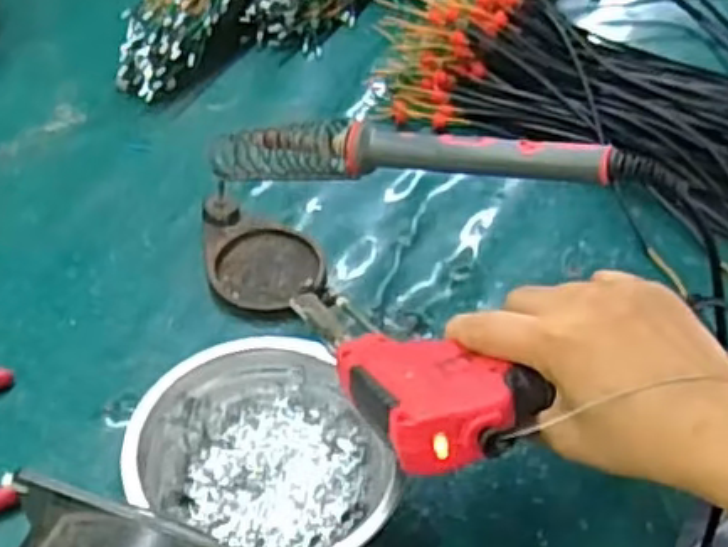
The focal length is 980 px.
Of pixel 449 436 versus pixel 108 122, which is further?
pixel 108 122

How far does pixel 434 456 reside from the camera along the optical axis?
396 millimetres

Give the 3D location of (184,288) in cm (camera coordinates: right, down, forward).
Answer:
(-10.5, 0.9, 56.8)

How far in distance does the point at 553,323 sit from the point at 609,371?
2.9 cm

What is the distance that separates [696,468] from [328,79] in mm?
428

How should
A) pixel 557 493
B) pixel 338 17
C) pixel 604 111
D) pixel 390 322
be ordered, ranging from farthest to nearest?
pixel 338 17 → pixel 604 111 → pixel 390 322 → pixel 557 493

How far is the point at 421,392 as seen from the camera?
407 millimetres

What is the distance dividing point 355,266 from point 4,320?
0.204m

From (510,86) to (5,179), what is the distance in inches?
13.41

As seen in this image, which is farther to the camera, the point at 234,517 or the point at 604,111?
the point at 604,111

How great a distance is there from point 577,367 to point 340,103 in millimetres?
357

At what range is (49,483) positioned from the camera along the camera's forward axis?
1.145ft

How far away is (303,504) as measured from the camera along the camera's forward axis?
0.458 metres

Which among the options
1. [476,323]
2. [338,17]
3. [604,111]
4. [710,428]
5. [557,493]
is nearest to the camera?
[710,428]

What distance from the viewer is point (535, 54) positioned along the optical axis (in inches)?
26.06

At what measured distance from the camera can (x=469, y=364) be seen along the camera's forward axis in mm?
423

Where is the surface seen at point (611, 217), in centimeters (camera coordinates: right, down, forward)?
(15.4, -3.5, 61.6)

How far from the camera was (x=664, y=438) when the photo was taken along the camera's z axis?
379mm

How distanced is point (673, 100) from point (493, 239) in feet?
0.524

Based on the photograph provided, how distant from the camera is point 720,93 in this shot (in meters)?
0.653

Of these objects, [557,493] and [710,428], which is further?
[557,493]

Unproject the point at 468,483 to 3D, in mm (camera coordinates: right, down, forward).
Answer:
(51, 103, 484)

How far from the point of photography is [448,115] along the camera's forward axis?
0.667 meters
